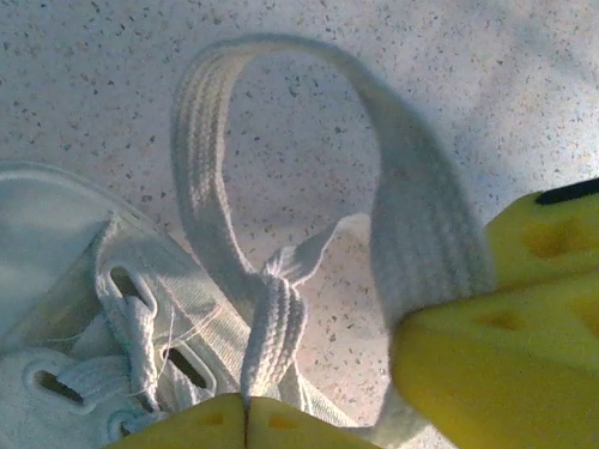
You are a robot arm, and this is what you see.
the shoe @ (12, 278) depth along approach from fingertips:
2.1 inches
lateral correction for the shoe @ (12, 278):
2.8 inches left
